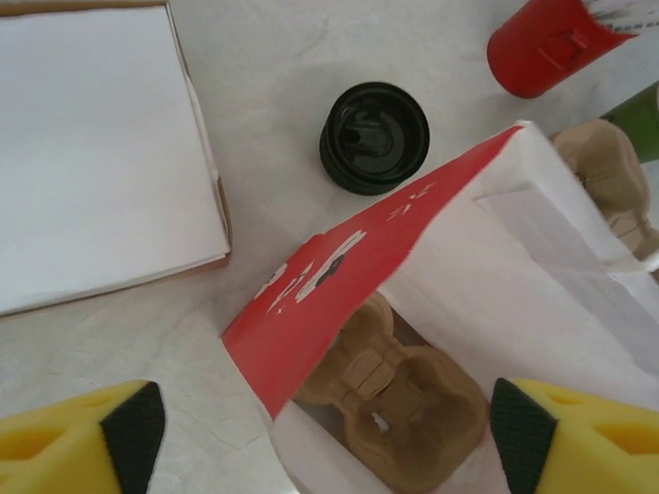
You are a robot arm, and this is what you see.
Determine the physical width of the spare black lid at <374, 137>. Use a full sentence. The span of the spare black lid at <374, 137> from edge to edge is 89 millimetres.
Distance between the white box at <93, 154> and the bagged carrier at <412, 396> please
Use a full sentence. The white box at <93, 154> and the bagged carrier at <412, 396> sit about 316 millimetres from each other.
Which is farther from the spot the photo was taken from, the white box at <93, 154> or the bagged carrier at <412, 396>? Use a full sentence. When the white box at <93, 154> and the bagged carrier at <412, 396> are compared by camera distance, the farther is the bagged carrier.
